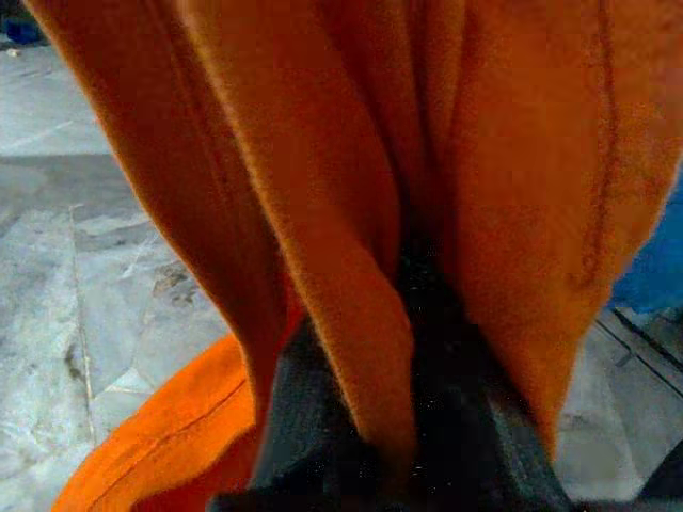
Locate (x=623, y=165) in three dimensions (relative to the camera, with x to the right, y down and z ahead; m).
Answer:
(0.042, -0.013, 0.065)

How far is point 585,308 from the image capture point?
0.221 feet

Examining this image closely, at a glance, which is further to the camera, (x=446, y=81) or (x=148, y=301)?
(x=148, y=301)

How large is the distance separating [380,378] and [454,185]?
3.1 centimetres

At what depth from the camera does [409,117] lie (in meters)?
0.065

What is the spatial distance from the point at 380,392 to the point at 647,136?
5.2 centimetres

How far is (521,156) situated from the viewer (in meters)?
0.064

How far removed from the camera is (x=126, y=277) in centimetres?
103.1

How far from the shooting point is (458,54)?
0.203 ft

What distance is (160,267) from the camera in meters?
1.085

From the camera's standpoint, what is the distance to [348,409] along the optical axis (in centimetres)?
5.4

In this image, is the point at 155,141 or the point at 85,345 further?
the point at 85,345

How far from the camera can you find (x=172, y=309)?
999 millimetres

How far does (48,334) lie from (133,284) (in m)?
0.201

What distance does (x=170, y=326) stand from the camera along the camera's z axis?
96.3cm

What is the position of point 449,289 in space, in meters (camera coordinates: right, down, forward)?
(0.018, 0.006, 0.070)

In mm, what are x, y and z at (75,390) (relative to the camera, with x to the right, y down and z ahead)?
(-494, 260, 808)

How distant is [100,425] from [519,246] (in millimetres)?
902

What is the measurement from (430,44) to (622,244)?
0.042 metres

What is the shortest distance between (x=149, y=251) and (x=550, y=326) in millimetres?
1172
